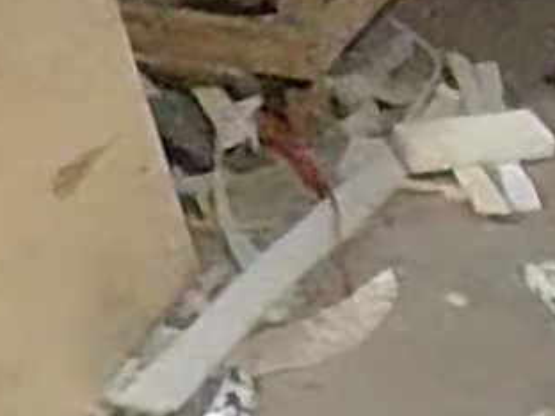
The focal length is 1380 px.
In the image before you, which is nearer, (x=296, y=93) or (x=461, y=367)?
(x=461, y=367)

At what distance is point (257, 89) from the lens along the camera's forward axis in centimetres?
169.9

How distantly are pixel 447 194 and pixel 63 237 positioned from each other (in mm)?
485

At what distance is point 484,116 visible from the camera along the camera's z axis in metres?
1.649

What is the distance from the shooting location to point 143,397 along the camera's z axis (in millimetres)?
1226

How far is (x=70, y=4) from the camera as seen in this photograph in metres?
1.214

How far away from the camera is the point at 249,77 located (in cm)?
171.9

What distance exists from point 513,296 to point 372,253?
15.9cm

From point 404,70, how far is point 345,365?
54.8 centimetres

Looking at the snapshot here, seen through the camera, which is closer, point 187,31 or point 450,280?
point 450,280

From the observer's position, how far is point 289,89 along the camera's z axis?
1.697 m

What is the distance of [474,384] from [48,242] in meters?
0.408

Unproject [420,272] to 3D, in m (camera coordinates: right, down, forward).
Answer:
(0.148, 0.067, 1.431)

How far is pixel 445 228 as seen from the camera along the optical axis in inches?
58.39

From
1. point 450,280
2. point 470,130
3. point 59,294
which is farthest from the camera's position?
point 470,130

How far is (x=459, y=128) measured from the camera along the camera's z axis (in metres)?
1.638

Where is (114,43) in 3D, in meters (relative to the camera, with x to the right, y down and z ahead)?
(-0.141, -0.144, 1.250)

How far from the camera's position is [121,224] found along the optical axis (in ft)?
4.120

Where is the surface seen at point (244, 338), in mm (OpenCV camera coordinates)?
(-31, 126, 1349)

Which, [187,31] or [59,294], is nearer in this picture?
[59,294]

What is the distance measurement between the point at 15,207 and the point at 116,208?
10.5cm

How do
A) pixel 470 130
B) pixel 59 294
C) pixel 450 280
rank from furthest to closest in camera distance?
1. pixel 470 130
2. pixel 450 280
3. pixel 59 294

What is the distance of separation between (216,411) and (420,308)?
26.3 centimetres
